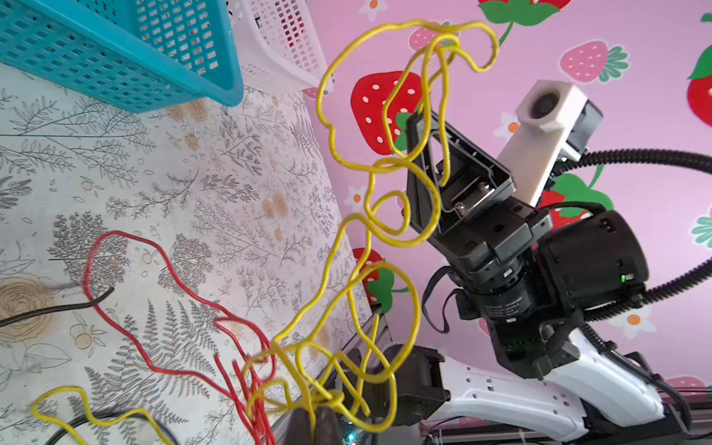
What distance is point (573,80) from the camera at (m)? 0.668 metres
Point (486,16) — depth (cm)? 70.7 centimetres
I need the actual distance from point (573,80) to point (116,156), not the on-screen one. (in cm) 73.5 centimetres
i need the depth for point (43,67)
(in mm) 224 millimetres
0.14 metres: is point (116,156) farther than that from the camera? Yes
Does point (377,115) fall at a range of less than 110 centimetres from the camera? Yes
